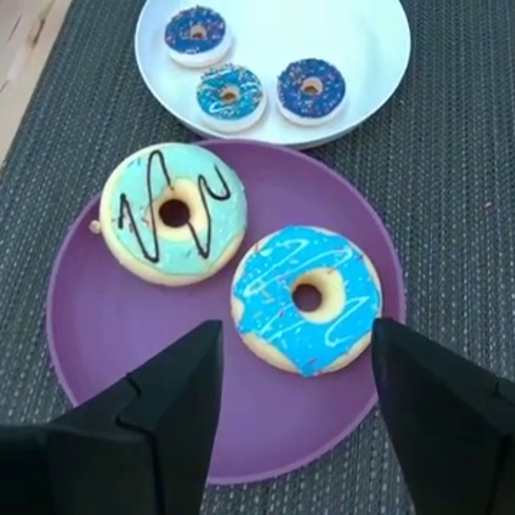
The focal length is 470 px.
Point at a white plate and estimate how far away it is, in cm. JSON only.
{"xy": [349, 33], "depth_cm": 35.5}
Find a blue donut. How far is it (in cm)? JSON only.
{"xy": [311, 83], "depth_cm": 31.6}
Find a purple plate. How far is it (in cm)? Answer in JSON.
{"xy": [118, 316], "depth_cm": 26.8}
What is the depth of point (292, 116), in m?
0.309
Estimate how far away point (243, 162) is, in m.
0.294
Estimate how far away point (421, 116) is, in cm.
33.1
